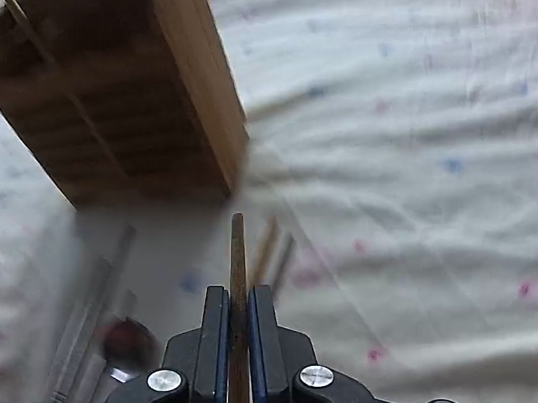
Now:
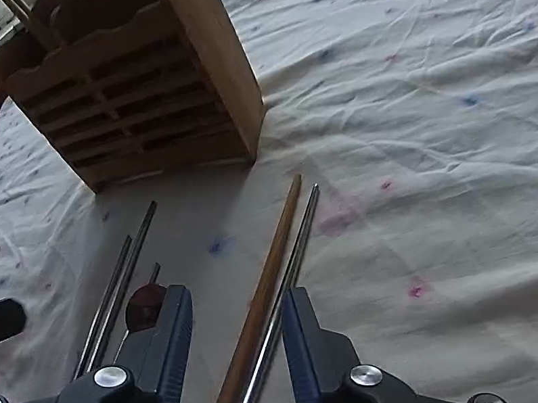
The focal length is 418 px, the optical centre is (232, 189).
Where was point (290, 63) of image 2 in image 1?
[279, 96]
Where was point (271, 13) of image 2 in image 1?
[265, 36]
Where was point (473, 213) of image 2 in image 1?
[438, 284]
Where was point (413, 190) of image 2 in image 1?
[385, 255]
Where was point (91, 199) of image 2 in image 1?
[70, 214]
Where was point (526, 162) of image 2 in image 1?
[497, 237]
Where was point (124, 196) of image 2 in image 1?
[104, 217]
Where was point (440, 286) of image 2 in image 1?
[397, 352]
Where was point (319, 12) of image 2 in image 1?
[313, 41]
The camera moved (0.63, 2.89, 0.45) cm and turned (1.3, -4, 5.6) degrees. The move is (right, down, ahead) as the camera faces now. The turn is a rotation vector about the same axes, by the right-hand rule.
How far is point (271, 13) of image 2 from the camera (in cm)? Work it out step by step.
Match in image 1: (265, 36)
Lens distortion: too large to triangulate
Depth ≈ 41.5 cm
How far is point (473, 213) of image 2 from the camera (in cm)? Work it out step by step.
Match in image 1: (438, 284)
Lens distortion: too large to triangulate
Depth ≈ 17.1 cm
